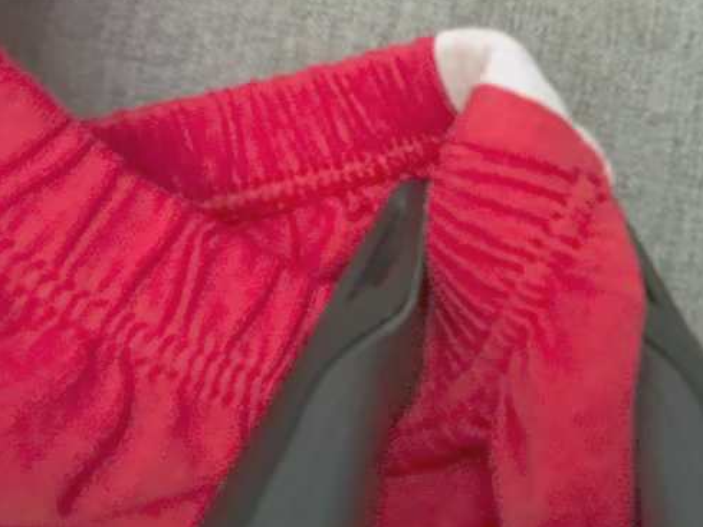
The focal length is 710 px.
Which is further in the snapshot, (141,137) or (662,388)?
(141,137)

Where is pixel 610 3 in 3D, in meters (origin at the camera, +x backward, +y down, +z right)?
(-0.094, -0.038, 0.037)

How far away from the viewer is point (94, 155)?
0.09 meters

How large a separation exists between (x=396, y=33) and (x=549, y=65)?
0.90 inches

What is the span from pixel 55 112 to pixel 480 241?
0.180 feet

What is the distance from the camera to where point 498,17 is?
96 millimetres

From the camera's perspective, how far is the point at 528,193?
7.6 cm

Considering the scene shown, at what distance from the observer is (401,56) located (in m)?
0.09

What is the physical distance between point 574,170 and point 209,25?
6.0cm

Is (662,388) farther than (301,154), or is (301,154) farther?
(301,154)

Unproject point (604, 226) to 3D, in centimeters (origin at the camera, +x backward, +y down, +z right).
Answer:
(-7.5, -0.4, 2.8)

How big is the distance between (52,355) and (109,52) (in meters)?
0.04

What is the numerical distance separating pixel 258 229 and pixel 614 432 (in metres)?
0.06

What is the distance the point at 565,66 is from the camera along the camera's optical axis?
95 mm

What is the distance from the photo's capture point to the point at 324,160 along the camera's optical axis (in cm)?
10.0

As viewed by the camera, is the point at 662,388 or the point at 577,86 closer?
the point at 662,388

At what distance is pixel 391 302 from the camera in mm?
78

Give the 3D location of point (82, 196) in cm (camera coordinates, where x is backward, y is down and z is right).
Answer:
(-9.2, -0.9, -3.2)

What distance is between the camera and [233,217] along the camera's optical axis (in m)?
0.10

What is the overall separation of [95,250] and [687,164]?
0.259 ft

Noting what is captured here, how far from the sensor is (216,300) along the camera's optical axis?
0.09 meters
